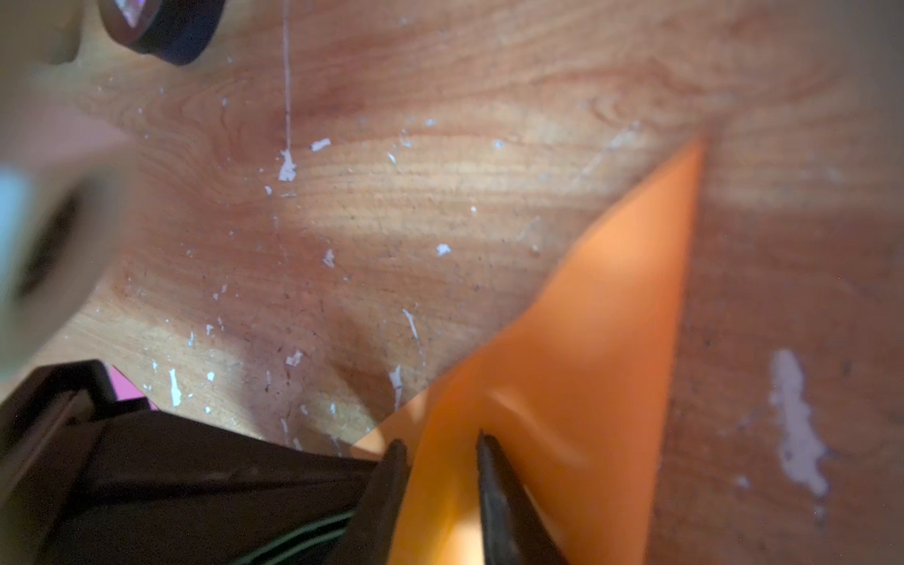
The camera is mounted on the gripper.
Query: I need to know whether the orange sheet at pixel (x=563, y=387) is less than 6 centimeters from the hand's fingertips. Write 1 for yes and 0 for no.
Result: 1
